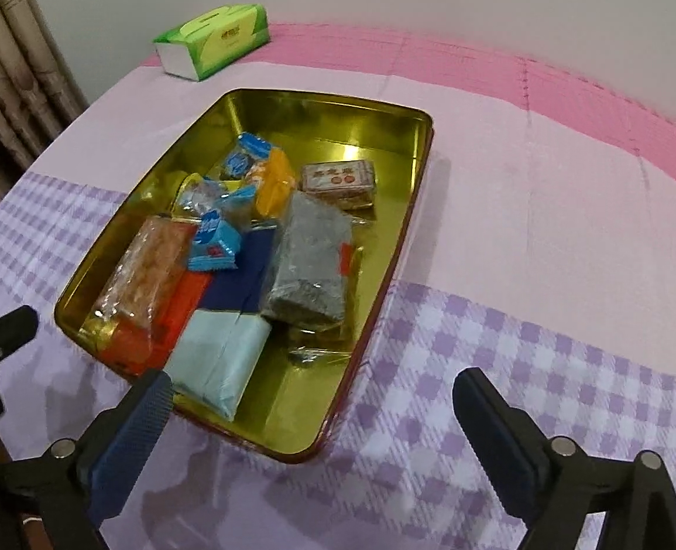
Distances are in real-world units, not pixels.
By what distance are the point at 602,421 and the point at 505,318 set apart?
11.3cm

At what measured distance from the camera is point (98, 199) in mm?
317

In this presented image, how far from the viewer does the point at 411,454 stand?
0.20 meters

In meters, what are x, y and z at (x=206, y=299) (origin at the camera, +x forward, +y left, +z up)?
(0.228, 0.086, -0.016)

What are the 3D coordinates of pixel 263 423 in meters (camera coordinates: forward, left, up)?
(0.208, 0.045, -0.092)

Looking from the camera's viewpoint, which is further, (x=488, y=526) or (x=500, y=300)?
(x=500, y=300)

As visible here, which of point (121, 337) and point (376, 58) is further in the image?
point (376, 58)

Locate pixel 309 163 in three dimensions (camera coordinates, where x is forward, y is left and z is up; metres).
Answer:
(0.287, 0.022, 0.092)

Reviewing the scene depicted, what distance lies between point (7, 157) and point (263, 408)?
111.2 centimetres

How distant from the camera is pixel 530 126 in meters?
0.34

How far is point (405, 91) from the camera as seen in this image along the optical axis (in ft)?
1.23

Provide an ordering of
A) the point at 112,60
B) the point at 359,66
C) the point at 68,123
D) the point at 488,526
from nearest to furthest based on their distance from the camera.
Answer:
the point at 488,526, the point at 359,66, the point at 112,60, the point at 68,123

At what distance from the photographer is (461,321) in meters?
0.24

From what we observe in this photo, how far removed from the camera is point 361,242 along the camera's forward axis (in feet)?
0.88

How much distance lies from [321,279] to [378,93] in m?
0.28

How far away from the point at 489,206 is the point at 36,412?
0.43 meters

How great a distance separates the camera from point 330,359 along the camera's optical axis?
0.23m

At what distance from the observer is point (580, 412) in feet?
0.65

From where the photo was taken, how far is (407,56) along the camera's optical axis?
1.374 ft

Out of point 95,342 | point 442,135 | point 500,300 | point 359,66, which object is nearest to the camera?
point 95,342

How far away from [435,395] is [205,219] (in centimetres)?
19.9

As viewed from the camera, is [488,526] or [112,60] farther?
[112,60]

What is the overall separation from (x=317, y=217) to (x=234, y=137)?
0.18 m
